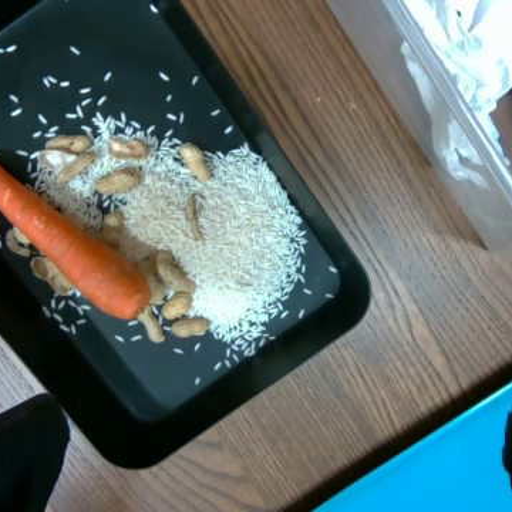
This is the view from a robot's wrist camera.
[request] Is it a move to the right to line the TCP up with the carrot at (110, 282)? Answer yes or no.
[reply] no
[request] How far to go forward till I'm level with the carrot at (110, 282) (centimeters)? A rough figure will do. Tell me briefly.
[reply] Something like 16 centimetres.
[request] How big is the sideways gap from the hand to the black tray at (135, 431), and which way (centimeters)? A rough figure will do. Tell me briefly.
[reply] Should be 10 centimetres to the left.
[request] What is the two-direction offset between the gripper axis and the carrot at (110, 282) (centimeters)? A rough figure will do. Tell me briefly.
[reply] Shift 10 centimetres to the left and 6 centimetres down.
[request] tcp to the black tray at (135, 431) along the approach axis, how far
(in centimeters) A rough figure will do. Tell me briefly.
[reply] Approximately 15 centimetres.
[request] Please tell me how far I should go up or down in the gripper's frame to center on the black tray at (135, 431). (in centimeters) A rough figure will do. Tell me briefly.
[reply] Jog 16 centimetres down.
